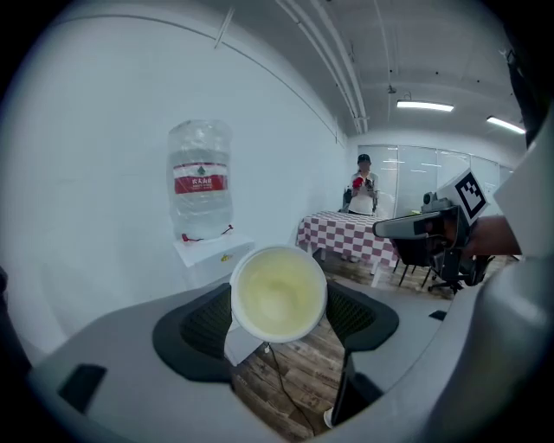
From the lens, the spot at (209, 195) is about 420 millimeters away.
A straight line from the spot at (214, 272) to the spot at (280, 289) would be 422 millimeters long.
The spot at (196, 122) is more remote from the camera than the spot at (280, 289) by 241 millimeters.
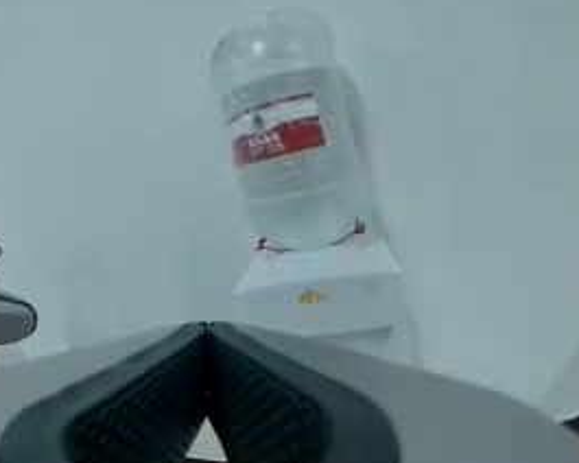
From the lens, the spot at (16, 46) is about 810 millimeters away.
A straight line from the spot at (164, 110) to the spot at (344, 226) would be 564 millimeters long.
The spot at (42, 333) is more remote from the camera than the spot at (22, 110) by 210 millimeters.
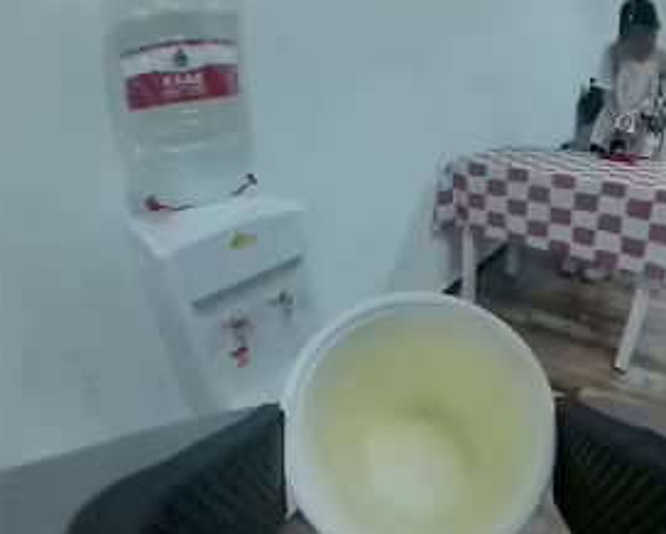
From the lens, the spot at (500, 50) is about 1552 millimeters away.
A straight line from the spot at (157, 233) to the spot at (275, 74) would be 521 millimeters long.
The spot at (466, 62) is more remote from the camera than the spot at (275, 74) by 503 millimeters.
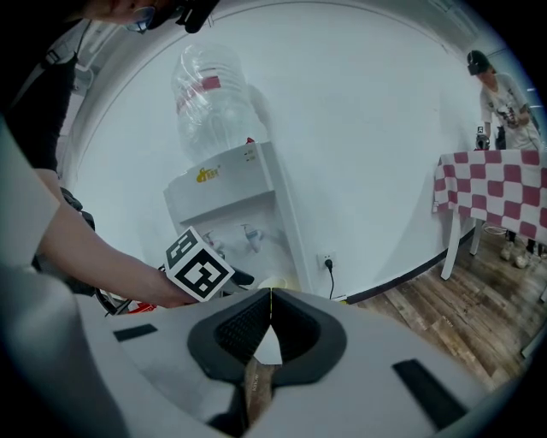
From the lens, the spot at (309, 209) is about 522 millimeters away.
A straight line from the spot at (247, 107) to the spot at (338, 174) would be 409 millimeters long.
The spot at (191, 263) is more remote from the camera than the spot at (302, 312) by 68 millimeters.
